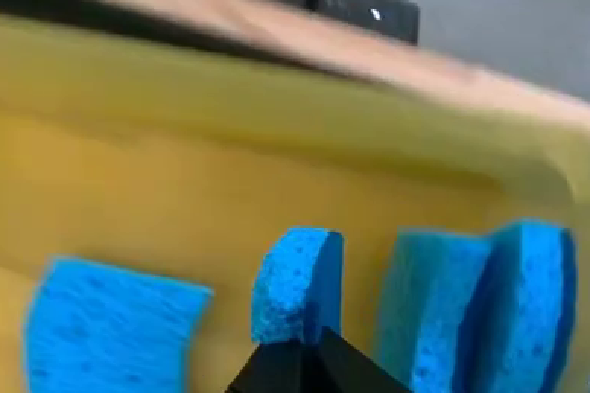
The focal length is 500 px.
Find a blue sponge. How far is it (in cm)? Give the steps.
Location: (114, 319)
Edges: (27, 349), (184, 377)
Size in pixels = √((184 − 27)² + (377 − 349)²) = 159 px
True size ≈ 6.2 cm
Distance from the camera = focal length × true size / size in pixels = 500 × 6.2 / 159 = 19.5 cm
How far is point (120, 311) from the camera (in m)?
0.187
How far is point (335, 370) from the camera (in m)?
0.081
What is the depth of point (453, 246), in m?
0.133
